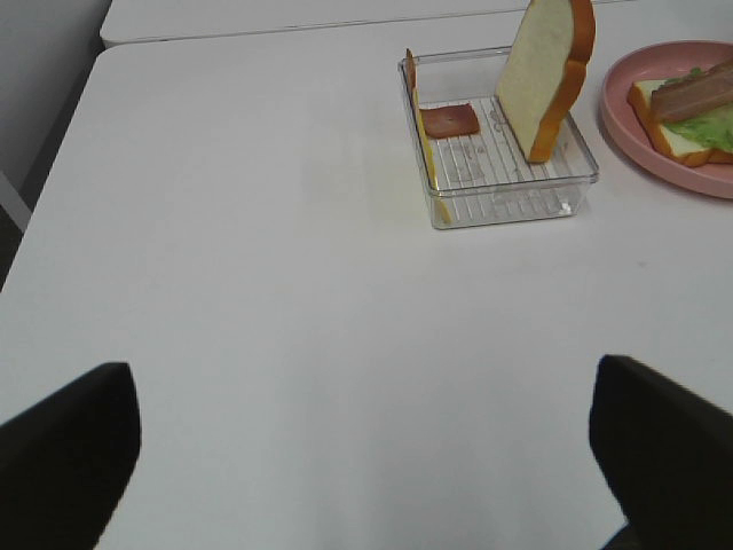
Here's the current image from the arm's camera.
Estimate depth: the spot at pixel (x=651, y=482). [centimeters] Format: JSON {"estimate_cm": 10.1}
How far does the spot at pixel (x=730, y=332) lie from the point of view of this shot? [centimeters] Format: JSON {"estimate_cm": 39.6}
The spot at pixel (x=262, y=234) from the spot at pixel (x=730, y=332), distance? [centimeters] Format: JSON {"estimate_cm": 35.6}
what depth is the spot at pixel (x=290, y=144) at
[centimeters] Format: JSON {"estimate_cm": 54.9}
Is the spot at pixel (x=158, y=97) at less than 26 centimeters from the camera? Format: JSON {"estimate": false}
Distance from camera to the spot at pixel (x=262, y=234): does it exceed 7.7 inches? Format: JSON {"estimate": true}
